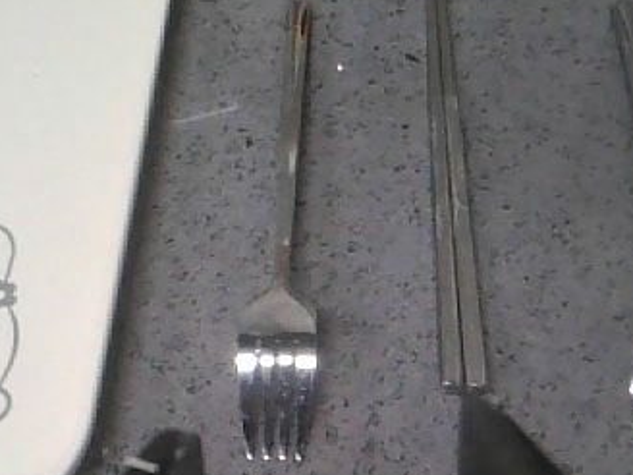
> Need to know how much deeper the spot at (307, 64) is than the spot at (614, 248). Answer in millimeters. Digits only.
47
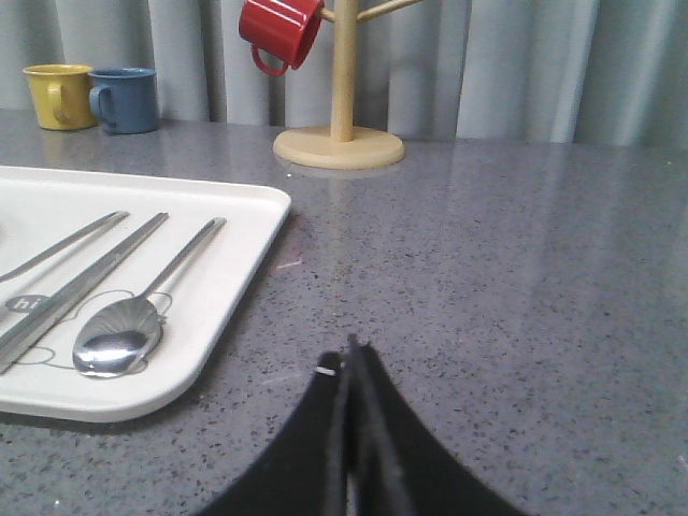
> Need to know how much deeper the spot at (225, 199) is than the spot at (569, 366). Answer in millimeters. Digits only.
180
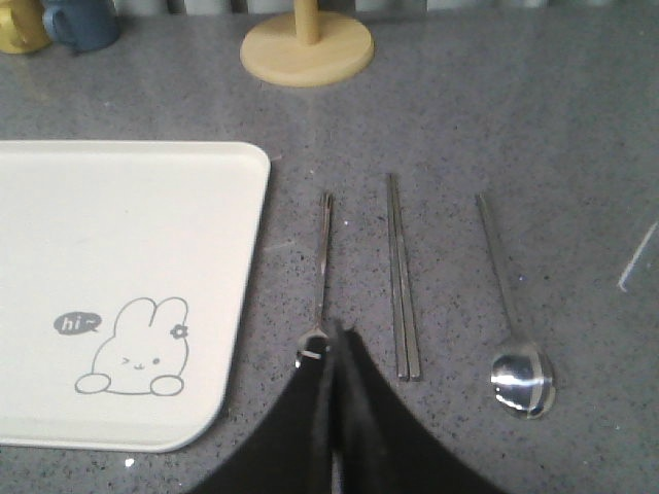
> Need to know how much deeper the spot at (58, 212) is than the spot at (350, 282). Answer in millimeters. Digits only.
55
